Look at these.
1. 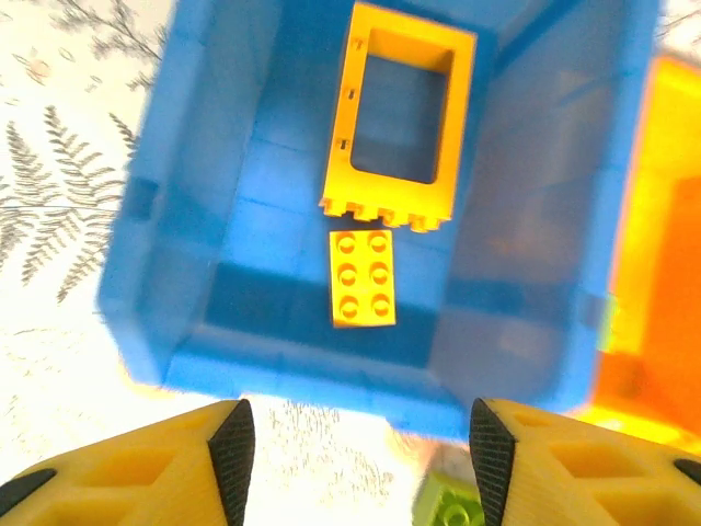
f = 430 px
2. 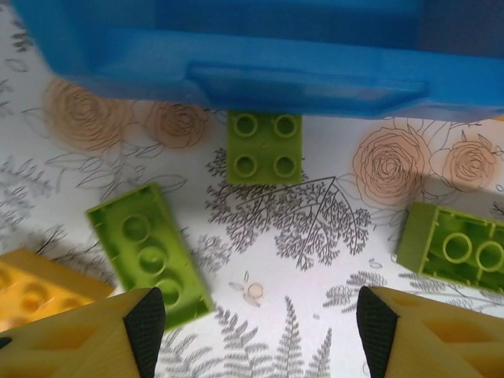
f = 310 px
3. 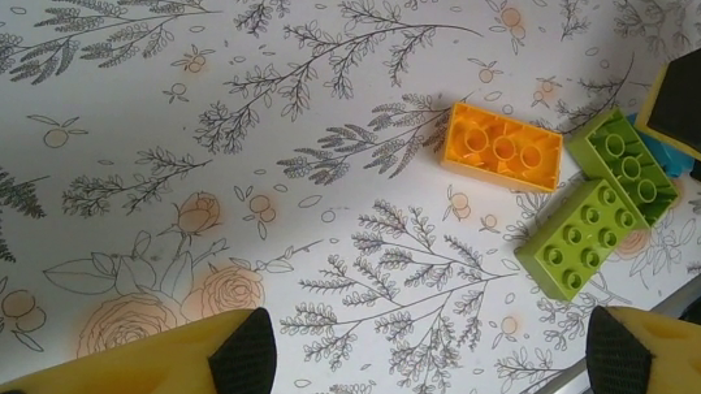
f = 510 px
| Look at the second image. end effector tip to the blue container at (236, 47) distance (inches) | 3.0 |
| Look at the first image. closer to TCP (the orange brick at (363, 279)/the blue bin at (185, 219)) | blue bin |
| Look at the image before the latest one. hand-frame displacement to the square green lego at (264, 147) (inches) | right 0.1, up 1.3, forward 2.1 |
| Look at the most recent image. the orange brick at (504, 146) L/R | right |
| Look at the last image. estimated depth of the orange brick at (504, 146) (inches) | 10.4 |
